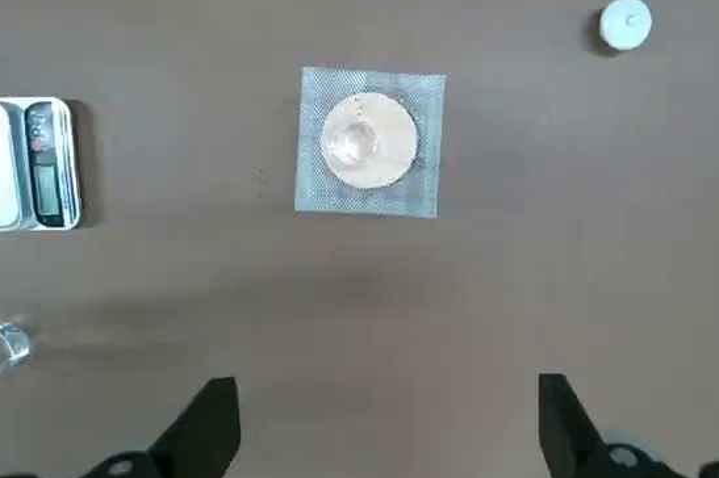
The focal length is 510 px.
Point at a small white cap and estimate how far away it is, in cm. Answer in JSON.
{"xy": [626, 24], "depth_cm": 51.8}
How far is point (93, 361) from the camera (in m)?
0.612
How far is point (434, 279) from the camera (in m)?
0.586
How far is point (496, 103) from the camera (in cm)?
56.1
